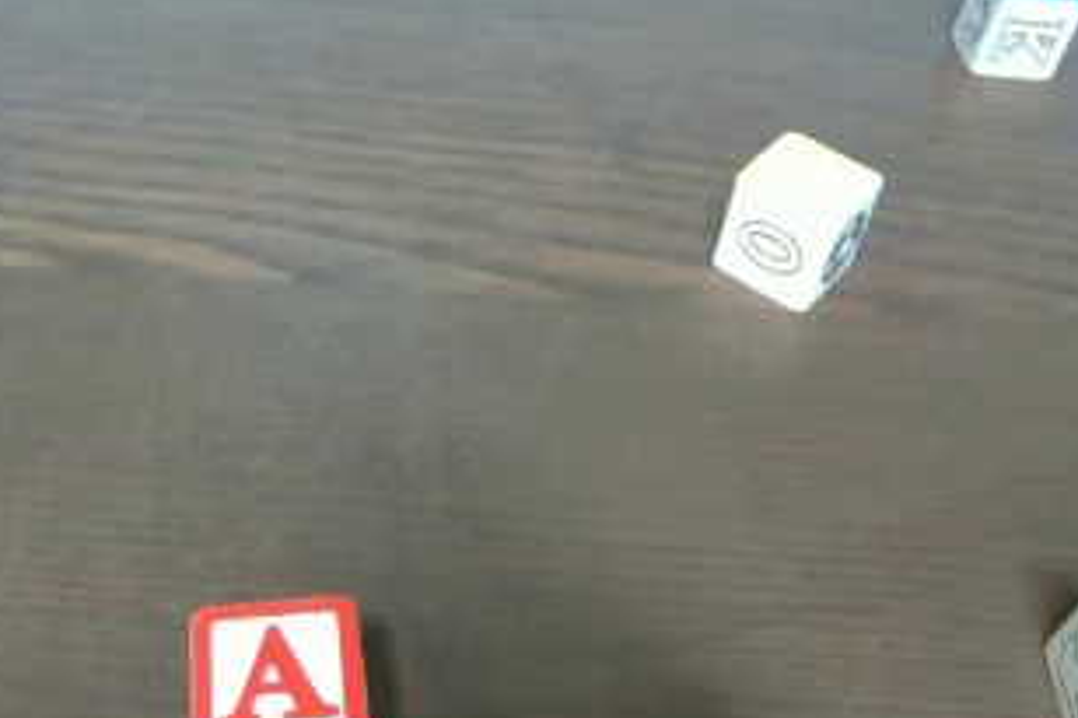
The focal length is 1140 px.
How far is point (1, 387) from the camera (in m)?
0.272
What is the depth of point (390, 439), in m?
0.271
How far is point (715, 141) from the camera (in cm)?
35.6
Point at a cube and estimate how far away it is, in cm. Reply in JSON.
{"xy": [803, 204], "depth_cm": 29.0}
